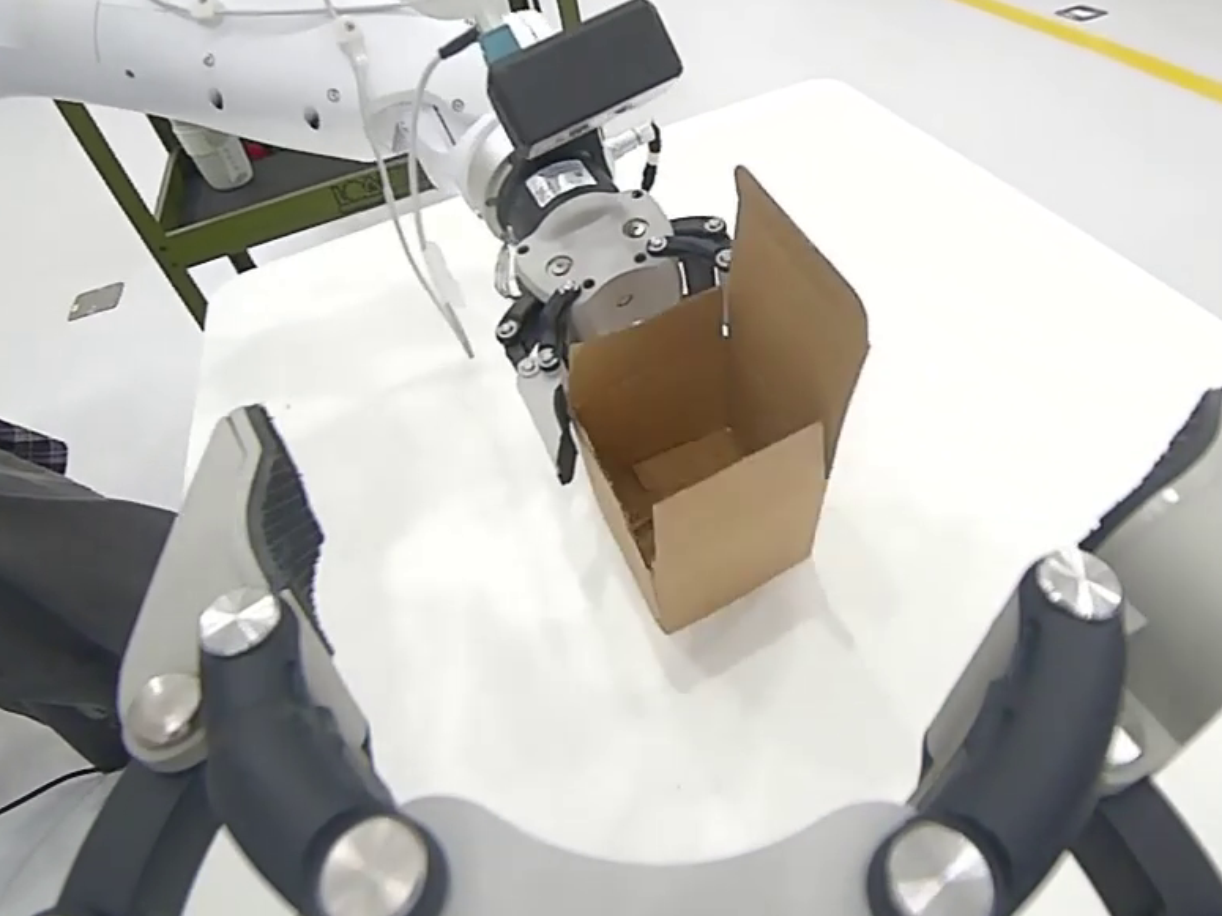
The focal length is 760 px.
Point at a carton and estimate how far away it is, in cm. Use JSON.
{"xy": [710, 410], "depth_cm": 39.2}
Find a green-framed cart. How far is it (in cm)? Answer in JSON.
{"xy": [191, 226], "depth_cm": 97.9}
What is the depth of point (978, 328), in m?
0.45
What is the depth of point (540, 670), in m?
0.34
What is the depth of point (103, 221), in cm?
204.0
